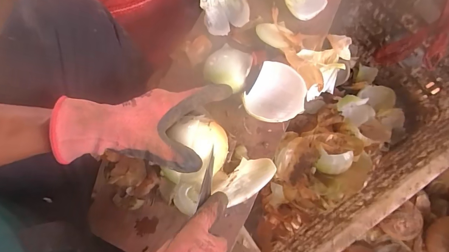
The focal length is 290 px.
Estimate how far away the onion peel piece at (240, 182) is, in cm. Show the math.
Edges: (227, 207), (273, 161)
Actual size: about 8.5 cm
Apparent size = sqrt((273 - 227)^2 + (207 - 161)^2) = 65 px
Distance from the camera = focal length * actual size / apparent size = 290 * 8.5 / 65 = 37.9 cm
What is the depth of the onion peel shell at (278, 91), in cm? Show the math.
Edges: (243, 94), (306, 94)
Actual size: about 8.9 cm
Apparent size = 306 - 243 = 63 px
Distance from the camera = focal length * actual size / apparent size = 290 * 8.9 / 63 = 41.0 cm
